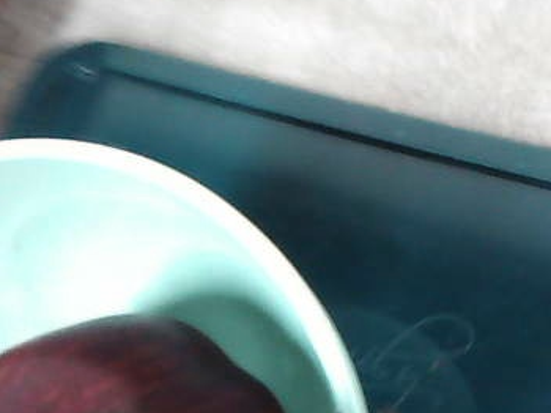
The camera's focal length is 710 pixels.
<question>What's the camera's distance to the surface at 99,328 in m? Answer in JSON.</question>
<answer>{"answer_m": 0.130}</answer>
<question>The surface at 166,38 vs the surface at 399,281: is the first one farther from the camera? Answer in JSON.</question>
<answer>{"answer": true}</answer>
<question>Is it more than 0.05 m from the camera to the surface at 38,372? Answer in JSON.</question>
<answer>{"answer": true}</answer>
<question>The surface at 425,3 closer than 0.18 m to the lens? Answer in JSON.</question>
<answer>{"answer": false}</answer>
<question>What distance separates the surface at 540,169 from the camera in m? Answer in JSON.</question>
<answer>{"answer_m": 0.206}</answer>
